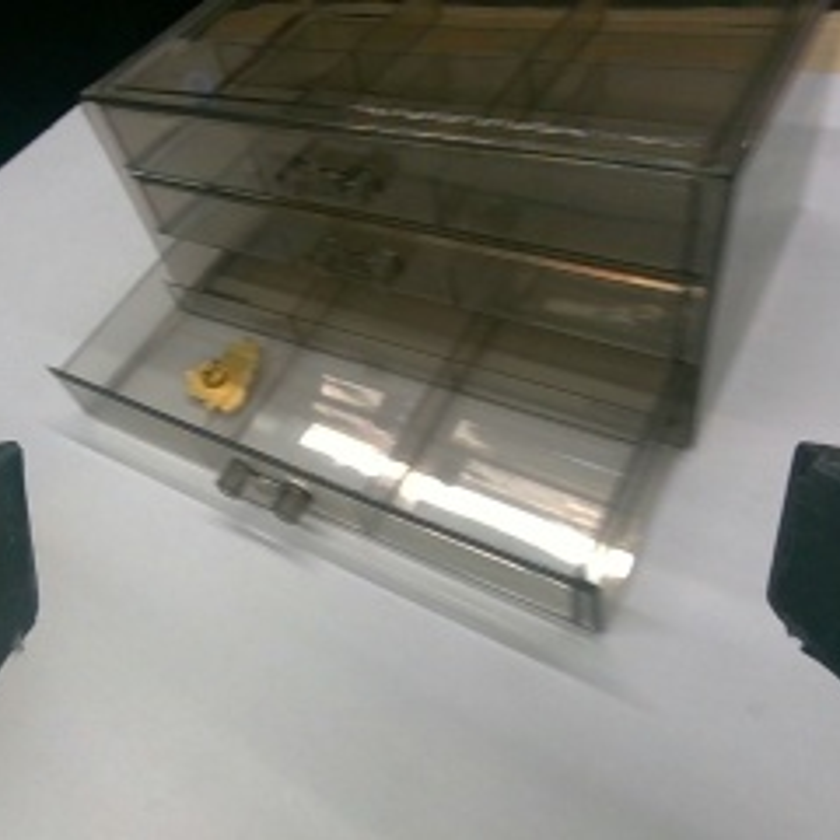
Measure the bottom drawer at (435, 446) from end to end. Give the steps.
Actual size ≈ 22.3 cm
Edges: (76, 357), (639, 498)
Size in the image = sqrt((639 - 76)^2 + (498 - 357)^2) = 580 px
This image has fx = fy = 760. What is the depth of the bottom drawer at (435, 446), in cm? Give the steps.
Distance from the camera = focal length * actual size / size in the image = 760 * 22.3 / 580 = 29.2 cm
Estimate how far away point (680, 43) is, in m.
0.24
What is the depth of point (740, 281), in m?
0.22
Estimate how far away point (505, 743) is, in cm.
20.4
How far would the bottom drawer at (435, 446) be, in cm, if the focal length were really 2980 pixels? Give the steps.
Distance from the camera = focal length * actual size / size in the image = 2980 * 22.3 / 580 = 114.6 cm
